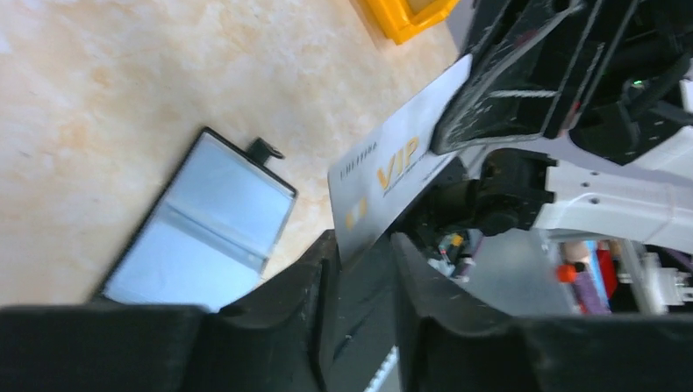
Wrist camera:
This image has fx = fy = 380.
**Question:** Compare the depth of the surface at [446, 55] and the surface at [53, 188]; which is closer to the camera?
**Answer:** That would be the surface at [53, 188].

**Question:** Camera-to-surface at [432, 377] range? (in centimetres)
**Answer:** Looks like 6.2 cm.

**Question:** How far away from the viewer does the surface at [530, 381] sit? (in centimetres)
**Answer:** Depth: 3.3 cm.

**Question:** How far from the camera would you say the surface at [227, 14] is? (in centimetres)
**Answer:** 35.0 cm or so.

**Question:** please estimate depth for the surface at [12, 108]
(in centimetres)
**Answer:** It's 24.1 cm away.

